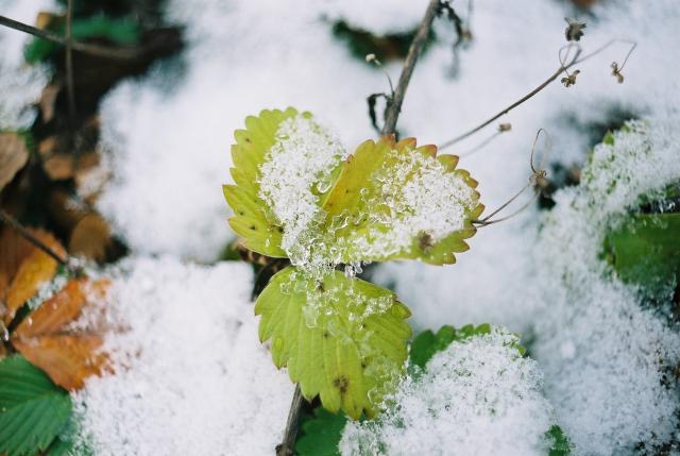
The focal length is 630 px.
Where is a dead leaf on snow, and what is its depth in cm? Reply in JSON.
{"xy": [67, 334], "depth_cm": 14.0}
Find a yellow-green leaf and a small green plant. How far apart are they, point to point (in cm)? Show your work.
Yellow-green leaf: pixel (402, 203), depth ≈ 12.0 cm
Small green plant: pixel (337, 236), depth ≈ 12.2 cm
Difference across the image ≈ 1.4 cm
Depth difference = 12.2 - 12.0 = 0.2 cm
Distance = √(difference across the image² + depth difference²) = √(1.4² + 0.2²) = 1.4 cm
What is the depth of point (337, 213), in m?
0.122
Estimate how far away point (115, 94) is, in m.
0.167
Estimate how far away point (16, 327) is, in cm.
14.3
